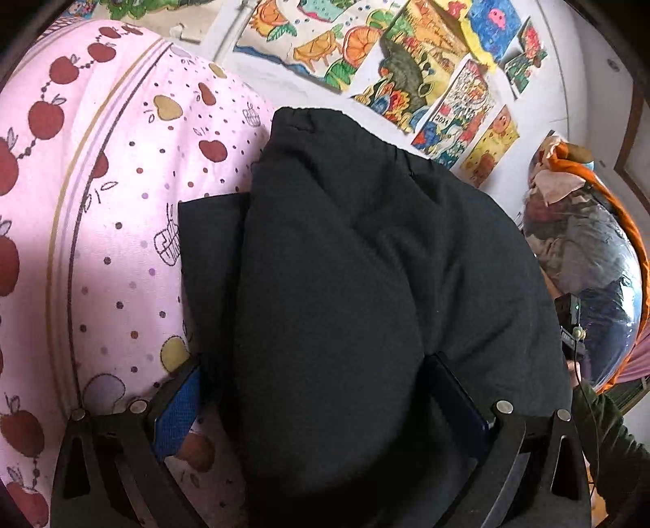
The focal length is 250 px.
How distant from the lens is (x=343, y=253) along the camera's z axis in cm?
10.0

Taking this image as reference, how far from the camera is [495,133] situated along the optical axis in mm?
678

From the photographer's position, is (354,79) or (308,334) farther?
(354,79)

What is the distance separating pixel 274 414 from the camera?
2.73 inches

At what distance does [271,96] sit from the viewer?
15.05 inches

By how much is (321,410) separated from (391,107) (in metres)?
0.66

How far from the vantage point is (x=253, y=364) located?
0.253 ft

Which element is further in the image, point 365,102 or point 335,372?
point 365,102

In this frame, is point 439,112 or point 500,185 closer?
point 439,112

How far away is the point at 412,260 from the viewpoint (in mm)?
115

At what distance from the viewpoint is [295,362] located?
76 millimetres

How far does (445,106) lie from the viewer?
1.724 ft

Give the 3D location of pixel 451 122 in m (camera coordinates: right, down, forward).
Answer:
(0.402, -0.494, 0.582)

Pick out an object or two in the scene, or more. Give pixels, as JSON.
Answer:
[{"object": "black garment", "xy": [345, 284]}]

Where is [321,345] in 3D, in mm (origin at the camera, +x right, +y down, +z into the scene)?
(0, 21, 81)

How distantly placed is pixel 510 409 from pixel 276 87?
0.54m

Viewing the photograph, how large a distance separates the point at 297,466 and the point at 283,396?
0.03 m

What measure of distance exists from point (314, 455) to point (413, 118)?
28.78 inches
